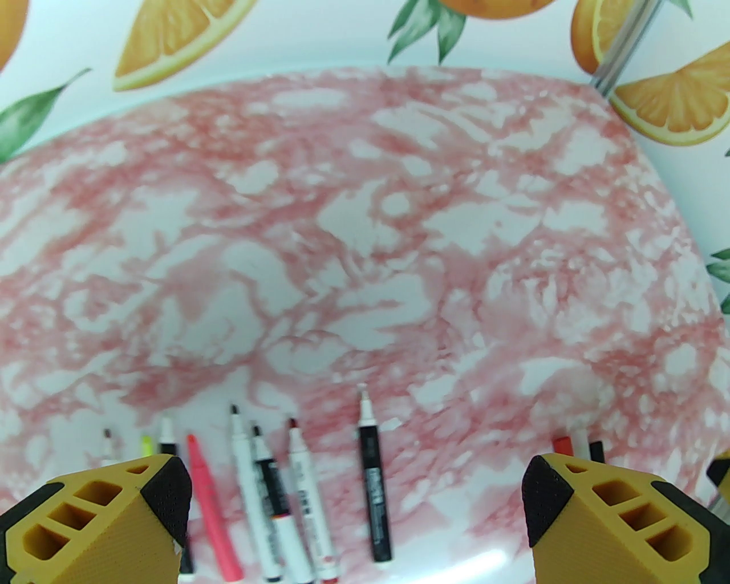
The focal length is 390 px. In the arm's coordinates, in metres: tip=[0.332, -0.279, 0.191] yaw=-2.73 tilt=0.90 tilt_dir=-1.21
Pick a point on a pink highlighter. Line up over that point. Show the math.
Pink highlighter: pixel (229, 564)
Going straight down, the gripper lands at: (318, 462)
Offset right in the image: about -0.066 m
Offset up in the image: about -0.085 m
Image right, in the arm's axes = (cos(yaw), sin(yaw)) = (cos(-2.73), sin(-2.73)) = (-0.916, -0.400)
Image up, in the arm's axes = (-sin(yaw), cos(yaw)) = (0.400, -0.916)
Move = offset right * image right + offset up * image up = -0.066 * (-0.916, -0.400) + (-0.085) * (0.400, -0.916) = (0.026, 0.104) m
New position = tip + move = (0.332, -0.279) + (0.026, 0.104) = (0.358, -0.175) m
Length of the move = sqrt(0.026^2 + 0.104^2) = 0.107 m
Already lined up (within 0.02 m)? 0.107 >= 0.02, so no
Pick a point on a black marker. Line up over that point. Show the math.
Black marker: pixel (168, 447)
Going straight down, the gripper lands at: (318, 462)
Offset right in the image: about -0.113 m
Offset up in the image: about 0.004 m
Image right, in the arm's axes = (cos(yaw), sin(yaw)) = (cos(-2.73), sin(-2.73)) = (-0.916, -0.400)
Image up, in the arm's axes = (-sin(yaw), cos(yaw)) = (0.400, -0.916)
Move = offset right * image right + offset up * image up = -0.113 * (-0.916, -0.400) + 0.004 * (0.400, -0.916) = (0.105, 0.042) m
New position = tip + move = (0.332, -0.279) + (0.105, 0.042) = (0.437, -0.237) m
Length of the move = sqrt(0.105^2 + 0.042^2) = 0.113 m
Already lined up (within 0.02 m)? 0.113 >= 0.02, so no
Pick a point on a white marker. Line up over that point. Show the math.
White marker: pixel (259, 522)
Going straight down, the gripper lands at: (318, 462)
Offset right in the image: about -0.042 m
Offset up in the image: about -0.047 m
Image right, in the arm's axes = (cos(yaw), sin(yaw)) = (cos(-2.73), sin(-2.73)) = (-0.916, -0.400)
Image up, in the arm's axes = (-sin(yaw), cos(yaw)) = (0.400, -0.916)
Move = offset right * image right + offset up * image up = -0.042 * (-0.916, -0.400) + (-0.047) * (0.400, -0.916) = (0.020, 0.060) m
New position = tip + move = (0.332, -0.279) + (0.020, 0.060) = (0.352, -0.219) m
Length of the move = sqrt(0.020^2 + 0.060^2) = 0.063 m
Already lined up (within 0.02 m)? 0.063 >= 0.02, so no
